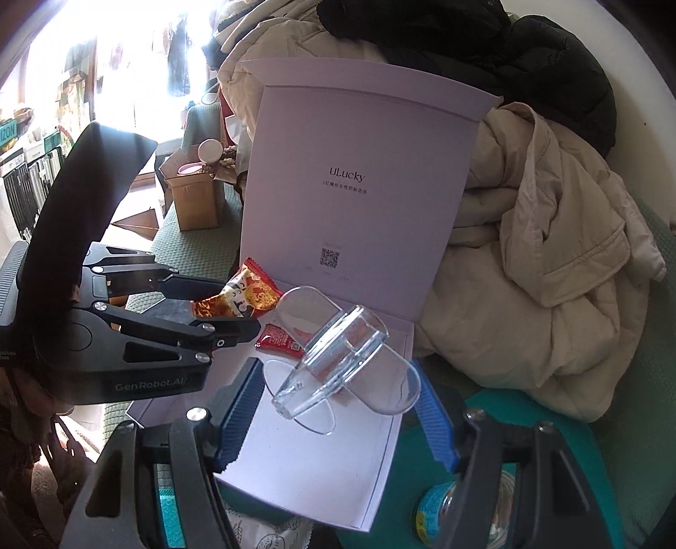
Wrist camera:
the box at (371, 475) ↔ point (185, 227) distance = 50.0 centimeters
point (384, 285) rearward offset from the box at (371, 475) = 8.8 centimeters
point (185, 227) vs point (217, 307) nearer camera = point (217, 307)
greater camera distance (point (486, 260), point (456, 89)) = point (486, 260)
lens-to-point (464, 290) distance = 27.7 centimeters
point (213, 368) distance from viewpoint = 25.7 centimeters
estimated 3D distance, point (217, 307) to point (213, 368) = 13.7 centimeters
